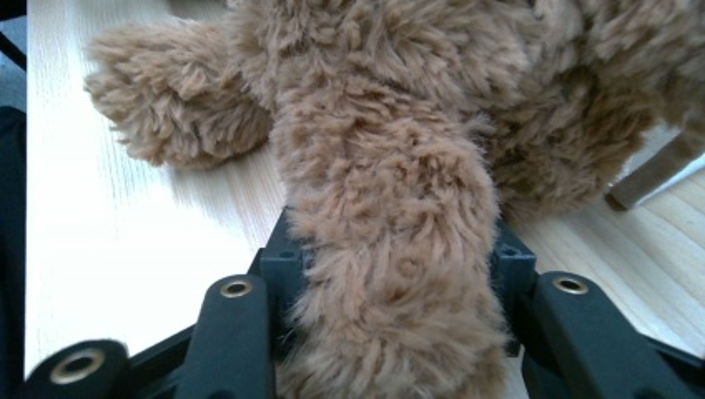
How far into the scene is the point at (228,238), counting from the camera? Use cm. Return JSON.
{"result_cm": 14.3}
Judge whether the furry leg located at (391,192) lies more than 4 centimeters away from the camera. Return JSON.
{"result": true}
How do the point at (268,310) and the point at (93,313) compare, which is closer to the camera? Return JSON.
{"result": "point at (268,310)"}
i need the depth for the point at (361,266)
Use cm. Return JSON.
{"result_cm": 7.0}
What's the depth to the point at (338,105)? Use cm. Return JSON.
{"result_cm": 7.7}
Which of these is closer to the viewer: the point at (82,77) or the point at (54,203)? Return JSON.
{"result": "point at (54,203)"}
